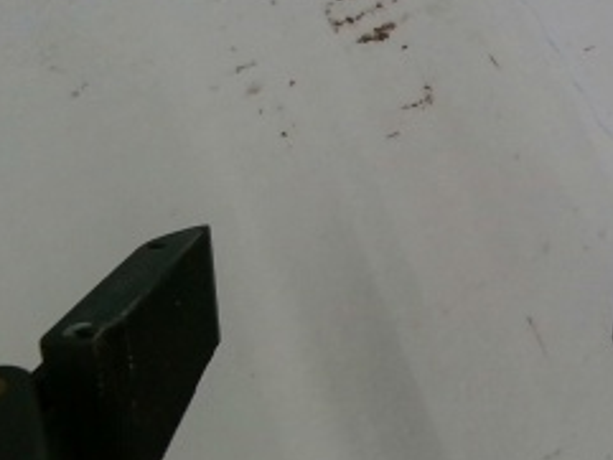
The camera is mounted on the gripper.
**Which has the larger distance to the camera, point x=230, y=181 or point x=555, y=446? Return JSON.**
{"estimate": "point x=230, y=181"}

**Of the two, point x=82, y=382 and point x=286, y=82, which one is farther back? Return JSON.**
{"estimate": "point x=286, y=82"}

**Looking at this photo, what's the depth of point x=113, y=108, in mm? Return JSON.**
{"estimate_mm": 221}

**What distance separates point x=601, y=194 from the camera, in mm? Return JSON.**
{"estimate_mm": 196}

**Measure point x=230, y=181 to point x=581, y=11, straight line. Give it in mm. Return JSON.**
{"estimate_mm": 157}

**What's the distance to point x=581, y=11 from the camera position, in mm? Return JSON.**
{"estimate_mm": 214}

**How far are point x=555, y=446 and point x=113, y=108 from each other, in mm? Return JSON.**
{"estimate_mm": 202}

